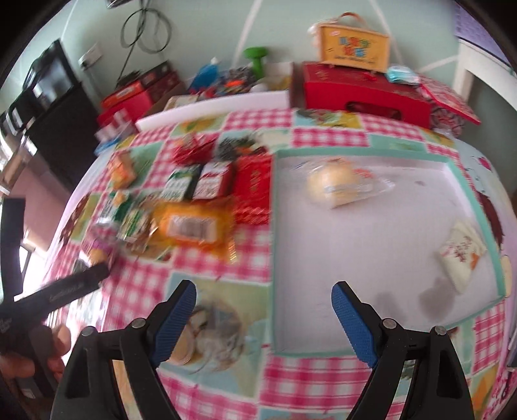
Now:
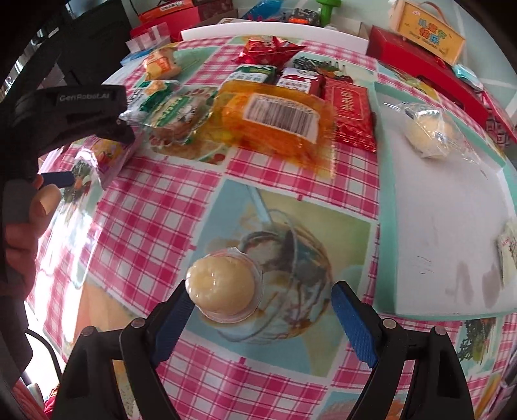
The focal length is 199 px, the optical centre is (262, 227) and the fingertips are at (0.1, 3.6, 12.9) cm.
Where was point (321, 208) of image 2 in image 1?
[231, 283]
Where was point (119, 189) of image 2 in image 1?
[112, 284]
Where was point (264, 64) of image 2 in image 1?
[190, 165]
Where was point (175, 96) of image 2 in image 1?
[134, 208]
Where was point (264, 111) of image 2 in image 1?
[179, 228]
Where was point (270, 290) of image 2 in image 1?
[204, 341]
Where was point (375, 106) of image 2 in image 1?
[274, 180]
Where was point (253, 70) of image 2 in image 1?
[181, 175]
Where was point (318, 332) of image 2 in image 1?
[240, 367]
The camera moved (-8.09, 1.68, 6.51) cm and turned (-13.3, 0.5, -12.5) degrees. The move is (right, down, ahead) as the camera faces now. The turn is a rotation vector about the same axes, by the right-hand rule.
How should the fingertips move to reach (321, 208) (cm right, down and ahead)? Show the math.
In image 1: (231, 283)
Lens distortion: small
Corrected for the turn = (231, 283) rotated by (13.3, -0.5, 12.5) degrees = (224, 228)
Parallax in x = 224 − 321 = -97 px
Pixels from centre = 224 − 262 = -38 px
Depth = (focal length × move right − pixels from centre × move ahead) / parallax = (199 × (-8.09) − (-38) × 6.51) / (-97) = (-1609.91 − (-247.38)) / (-97) = -1362.53 / (-97) = 14.0 cm
Right of the camera ≈ 4.3 cm
Down from the camera ≈ -1.4 cm
Offset = (right, down, depth) − fingertips = (4.3, -1.4, 14.0) − (0.1, 3.6, 12.9) = (4.2, -5.0, 1.1) cm
If I closed now, would that point be between the fingertips? no
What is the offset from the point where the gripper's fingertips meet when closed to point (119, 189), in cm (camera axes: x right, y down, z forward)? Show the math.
In image 1: (112, 284)
Lens distortion: too large to triangulate
Depth by eye ≈ 15.4 cm
Right of the camera ≈ -13.9 cm
Down from the camera ≈ -3.7 cm
Offset = (right, down, depth) − fingertips = (-13.9, -3.7, 15.4) − (0.1, 3.6, 12.9) = (-14.0, -7.3, 2.5) cm
If I closed now, would that point be between the fingertips? no
